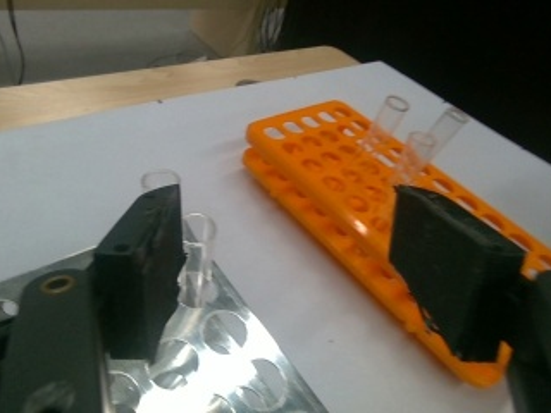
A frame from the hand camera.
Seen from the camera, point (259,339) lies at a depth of 5.9 in.
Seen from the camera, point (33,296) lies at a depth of 2.5 in.
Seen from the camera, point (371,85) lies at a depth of 21.4 in.
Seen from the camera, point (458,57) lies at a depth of 43.5 in.
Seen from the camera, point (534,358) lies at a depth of 2.6 in.
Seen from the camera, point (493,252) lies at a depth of 2.8 in.
